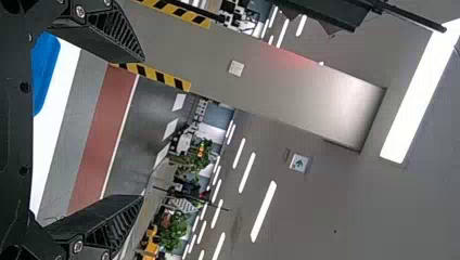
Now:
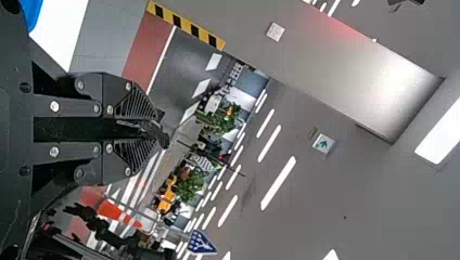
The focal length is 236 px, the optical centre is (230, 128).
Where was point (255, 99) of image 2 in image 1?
[224, 131]
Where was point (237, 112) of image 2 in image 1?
[209, 146]
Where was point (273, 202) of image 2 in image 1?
[262, 231]
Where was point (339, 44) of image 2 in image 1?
[294, 72]
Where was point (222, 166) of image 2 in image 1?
[204, 204]
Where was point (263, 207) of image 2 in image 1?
[253, 239]
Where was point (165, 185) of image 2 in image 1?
[146, 238]
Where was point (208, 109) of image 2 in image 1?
[180, 149]
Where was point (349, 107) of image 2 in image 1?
[315, 125]
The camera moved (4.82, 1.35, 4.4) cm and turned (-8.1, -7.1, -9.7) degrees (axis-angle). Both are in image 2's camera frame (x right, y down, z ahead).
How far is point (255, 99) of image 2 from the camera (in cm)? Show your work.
Same point in image 1: (224, 131)
Lens distortion: small
With the camera's turn undone = (224, 131) rotated by (8.1, 7.1, 9.7) degrees = (256, 99)
Disparity in x = 256 − 255 = 1 px, too small to triangulate
Estimated depth ≈ 786.8 cm
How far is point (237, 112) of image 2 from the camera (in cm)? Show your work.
Same point in image 1: (209, 146)
Lens distortion: small
With the camera's turn undone = (209, 146) rotated by (8.1, 7.1, 9.7) degrees = (238, 111)
Disparity in x = 238 − 237 = 1 px, too small to triangulate
Estimated depth ≈ 781.3 cm
